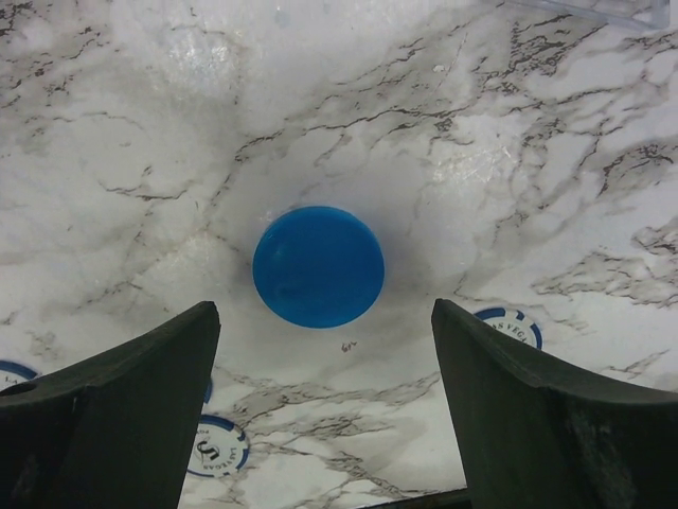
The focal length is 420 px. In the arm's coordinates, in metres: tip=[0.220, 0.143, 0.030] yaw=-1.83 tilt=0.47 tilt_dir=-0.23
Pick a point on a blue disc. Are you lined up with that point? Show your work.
Blue disc: at (319, 260)
Spot straight below the gripper: (326, 293)
Offset right in the picture: about -0.003 m
Offset up in the picture: about 0.014 m
Picture right, in the arm's axes = (cos(yaw), sin(yaw)) = (cos(-1.83), sin(-1.83)) = (-0.256, -0.967)
Picture up, in the arm's axes = (-sin(yaw), cos(yaw)) = (0.967, -0.256)
Move = offset right * picture right + offset up * picture up = -0.003 * (-0.256, -0.967) + 0.014 * (0.967, -0.256) = (0.014, -0.001) m
Goal = tip + move = (0.220, 0.143) + (0.014, -0.001) = (0.234, 0.142) m
Distance to move = sqrt(0.014^2 + (-0.001)^2) = 0.014 m
Lined up (within 0.02 m)? 0.014 < 0.02, so yes
